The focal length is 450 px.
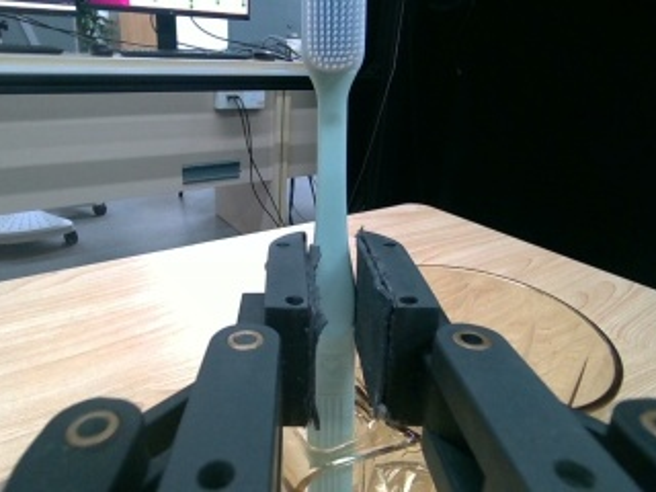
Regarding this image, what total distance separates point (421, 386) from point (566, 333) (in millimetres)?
91

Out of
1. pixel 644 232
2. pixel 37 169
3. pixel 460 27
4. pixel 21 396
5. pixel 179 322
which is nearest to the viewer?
pixel 21 396

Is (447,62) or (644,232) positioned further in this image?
(447,62)

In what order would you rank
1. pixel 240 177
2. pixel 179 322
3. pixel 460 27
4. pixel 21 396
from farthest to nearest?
pixel 240 177, pixel 460 27, pixel 179 322, pixel 21 396

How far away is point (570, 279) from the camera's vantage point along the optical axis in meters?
0.411

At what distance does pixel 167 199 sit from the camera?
2450 millimetres

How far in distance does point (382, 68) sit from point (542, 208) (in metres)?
0.626

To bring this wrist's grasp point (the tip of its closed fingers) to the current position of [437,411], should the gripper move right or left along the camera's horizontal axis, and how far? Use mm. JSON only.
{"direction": "right", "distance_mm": 19}

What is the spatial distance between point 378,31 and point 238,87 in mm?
500

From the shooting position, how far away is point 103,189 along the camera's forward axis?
1.366 metres

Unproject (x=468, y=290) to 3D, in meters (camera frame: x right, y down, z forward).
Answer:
(0.051, 0.016, 0.170)

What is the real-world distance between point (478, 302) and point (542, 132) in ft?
4.114

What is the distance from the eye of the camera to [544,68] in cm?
122.6

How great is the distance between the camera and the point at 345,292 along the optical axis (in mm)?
104

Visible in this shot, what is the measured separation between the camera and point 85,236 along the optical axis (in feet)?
6.294

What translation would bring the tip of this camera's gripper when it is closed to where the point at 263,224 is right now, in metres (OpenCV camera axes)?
(-0.275, -0.097, 1.749)

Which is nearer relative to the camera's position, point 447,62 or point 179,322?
point 179,322

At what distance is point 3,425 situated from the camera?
20.3cm

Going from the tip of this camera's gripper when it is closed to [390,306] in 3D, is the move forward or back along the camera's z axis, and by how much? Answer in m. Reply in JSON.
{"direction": "back", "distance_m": 0.033}

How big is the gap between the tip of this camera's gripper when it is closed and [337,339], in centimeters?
1.8

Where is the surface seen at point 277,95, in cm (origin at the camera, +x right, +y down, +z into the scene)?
(-18.4, -54.7, 159.8)

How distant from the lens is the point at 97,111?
4.168 ft

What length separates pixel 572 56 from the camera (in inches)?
45.69

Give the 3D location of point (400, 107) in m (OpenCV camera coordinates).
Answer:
(0.236, -0.456, 1.490)

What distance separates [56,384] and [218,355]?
22.3cm

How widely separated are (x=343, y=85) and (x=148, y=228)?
7.007 feet

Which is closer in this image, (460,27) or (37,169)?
(37,169)
